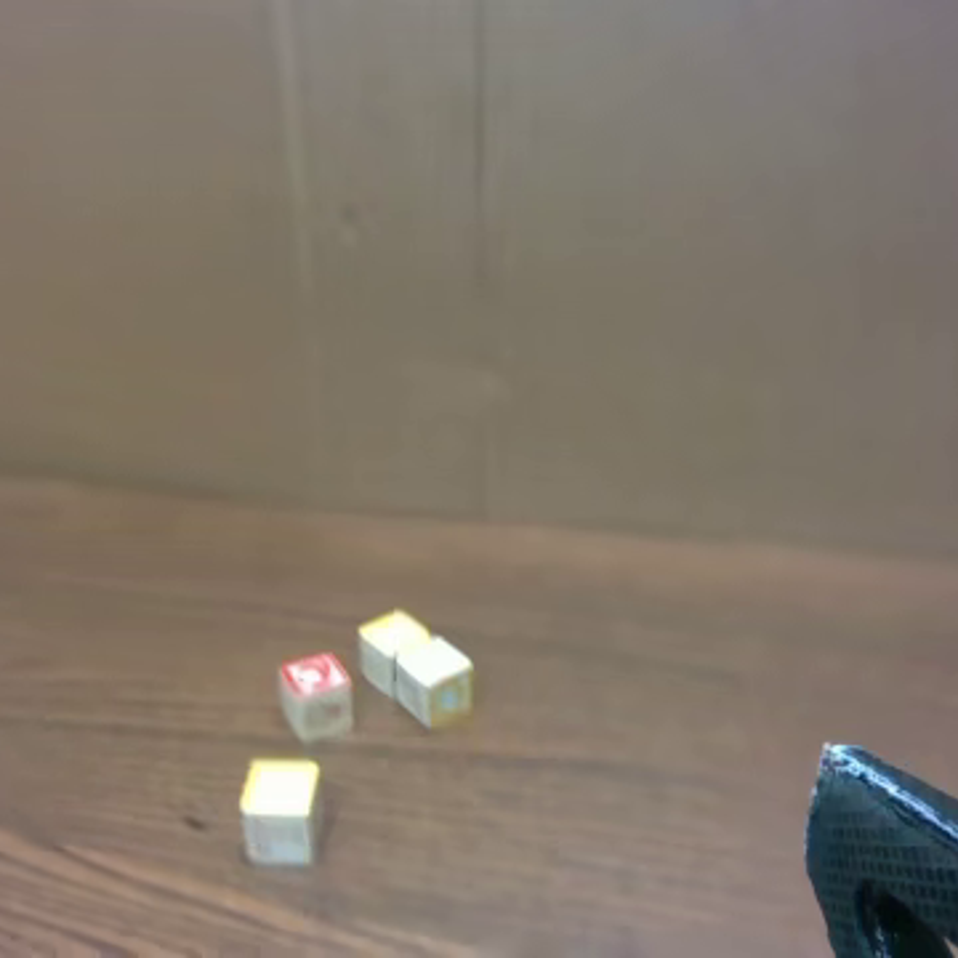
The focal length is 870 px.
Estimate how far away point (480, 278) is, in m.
0.617
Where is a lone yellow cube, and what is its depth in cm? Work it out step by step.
Position in the image: (280, 804)
Endpoints: (280, 759), (280, 866)
Size in the image = 866 - 759 = 107 px
Real size ≈ 4.4 cm
Distance = focal length * real size / size in the image = 870 * 4.4 / 107 = 35.8 cm
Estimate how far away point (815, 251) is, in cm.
53.6
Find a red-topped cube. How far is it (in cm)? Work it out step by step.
Position in the image: (318, 695)
Endpoints: (316, 655), (316, 741)
Size in the image = 741 - 655 = 86 px
Real size ≈ 4.4 cm
Distance = focal length * real size / size in the image = 870 * 4.4 / 86 = 44.5 cm
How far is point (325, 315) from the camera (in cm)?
67.1
